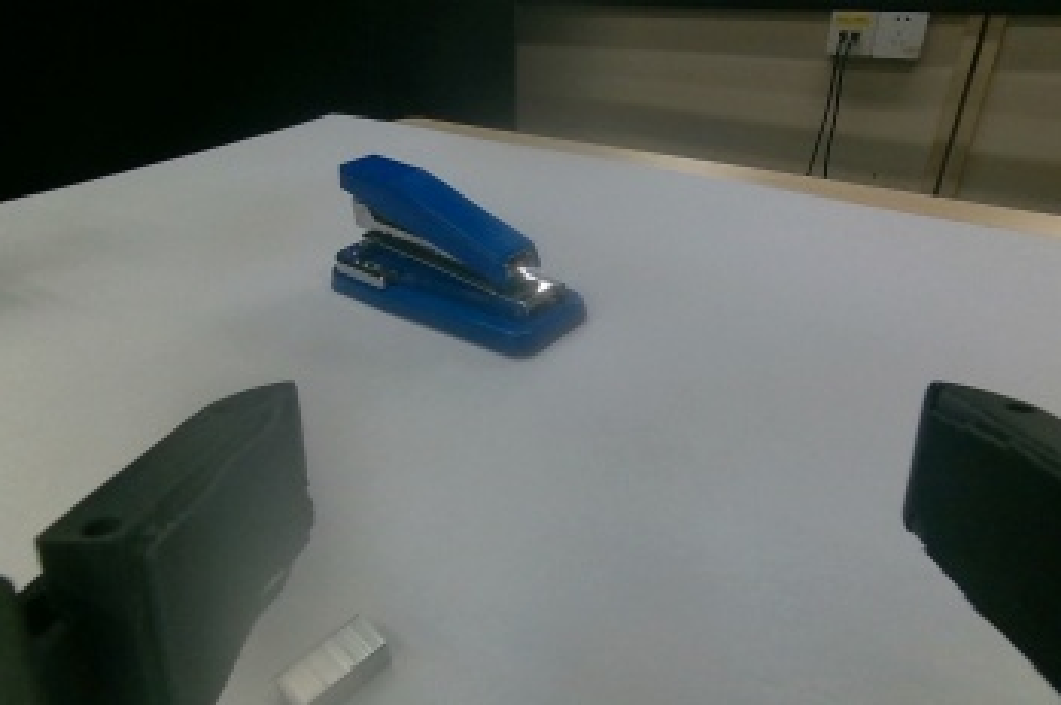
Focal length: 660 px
depth check: moving the small silvery ribbed strip to the blue stapler, does it go closer to the camera or farther from it?
Answer:
farther
width of the blue stapler more than 8 cm? True or false?
Answer:
false
To get the small silvery ribbed strip to the blue stapler, which way does it have to go in the frame: down or up?
Answer:
up
